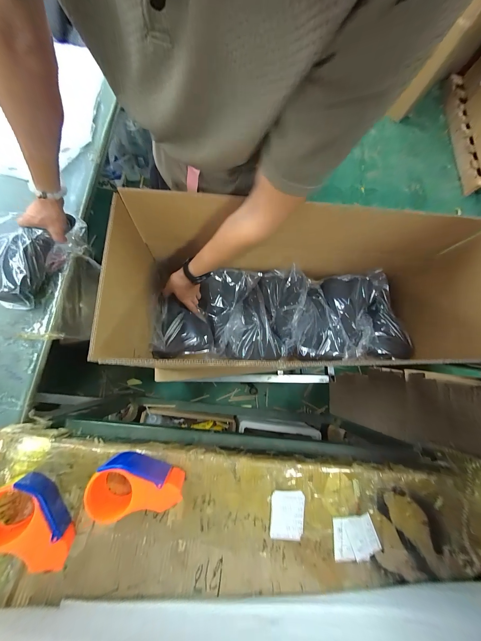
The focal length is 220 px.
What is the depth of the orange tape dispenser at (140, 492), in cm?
38.6
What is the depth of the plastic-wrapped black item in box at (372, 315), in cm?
69.1
